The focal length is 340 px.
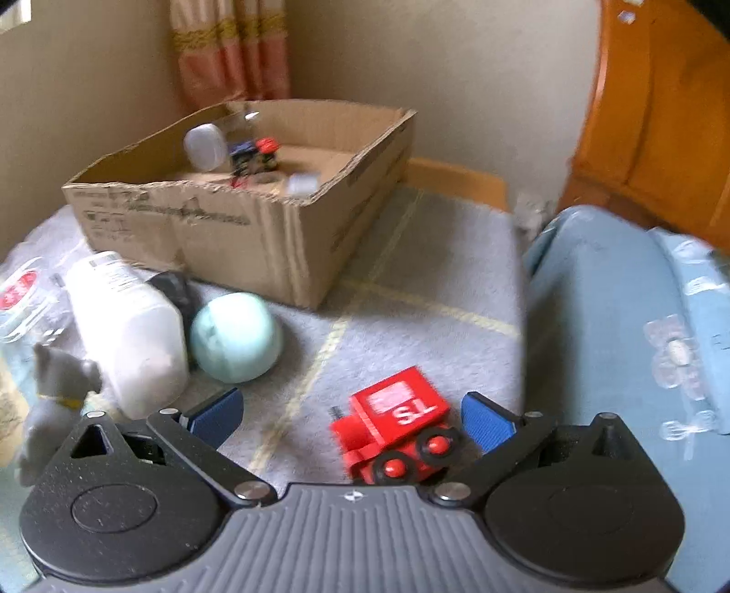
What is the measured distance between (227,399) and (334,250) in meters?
0.119

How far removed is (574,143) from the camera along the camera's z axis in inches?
24.88

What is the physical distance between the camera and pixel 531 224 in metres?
0.794

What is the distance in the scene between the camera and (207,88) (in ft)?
1.932

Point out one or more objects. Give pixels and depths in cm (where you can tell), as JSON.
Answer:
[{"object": "blue bed", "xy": [638, 343], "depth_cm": 32.9}, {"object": "box", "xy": [255, 227], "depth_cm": 17.1}, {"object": "pale green ball", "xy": [235, 337], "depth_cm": 17.2}, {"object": "grey figurine", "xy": [56, 387]}, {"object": "white plastic bottle", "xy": [127, 328], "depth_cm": 12.6}, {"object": "red toy train", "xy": [400, 426], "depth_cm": 13.4}]

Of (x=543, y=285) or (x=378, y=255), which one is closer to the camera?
(x=378, y=255)

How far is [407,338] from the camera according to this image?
20.2 centimetres

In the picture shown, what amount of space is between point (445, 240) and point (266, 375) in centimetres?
18.1

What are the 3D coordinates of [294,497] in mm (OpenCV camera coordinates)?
(-10, 32, 51)

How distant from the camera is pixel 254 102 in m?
0.354

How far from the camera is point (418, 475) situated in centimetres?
12.3

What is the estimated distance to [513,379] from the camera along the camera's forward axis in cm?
18.2

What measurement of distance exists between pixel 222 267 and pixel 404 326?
0.396 feet

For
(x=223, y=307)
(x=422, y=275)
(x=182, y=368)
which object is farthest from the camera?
(x=422, y=275)

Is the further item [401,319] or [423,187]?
[423,187]

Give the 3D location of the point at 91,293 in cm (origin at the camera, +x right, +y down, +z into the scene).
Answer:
(-13.1, -1.0, 13.3)

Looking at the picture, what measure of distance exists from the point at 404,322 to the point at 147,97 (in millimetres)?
777

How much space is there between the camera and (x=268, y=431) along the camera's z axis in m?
0.160
